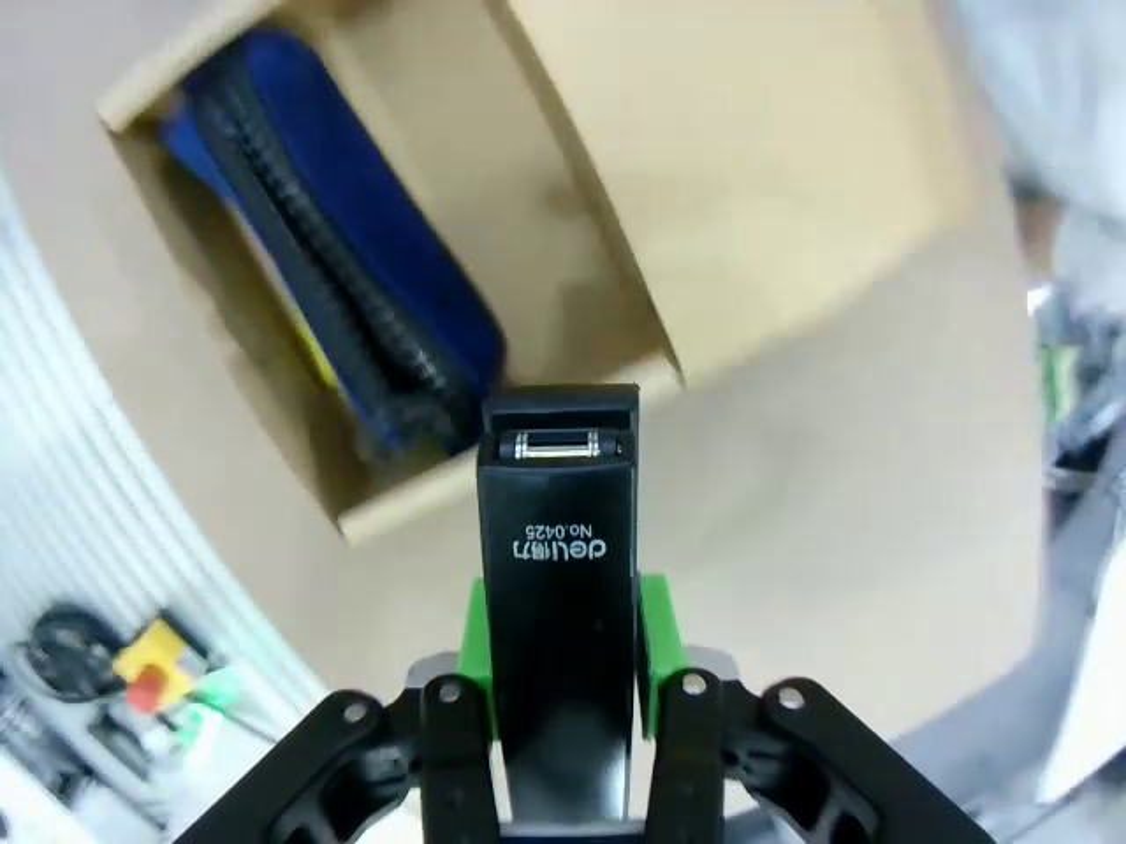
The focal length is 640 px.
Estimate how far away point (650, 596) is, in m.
0.126
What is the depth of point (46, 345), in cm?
44.6
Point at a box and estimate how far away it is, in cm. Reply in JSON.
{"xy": [530, 213], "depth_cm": 32.4}
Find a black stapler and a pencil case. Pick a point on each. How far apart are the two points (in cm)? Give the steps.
Black stapler: pixel (558, 510), depth ≈ 10.3 cm
Pencil case: pixel (333, 264), depth ≈ 22.7 cm
Difference in the image plane ≈ 11.7 cm
Depth difference = 22.7 - 10.3 = 12.4 cm
Distance = √(difference in the image plane² + depth difference²) = √(11.7² + 12.4²) = 17.0 cm
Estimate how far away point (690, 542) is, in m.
0.411
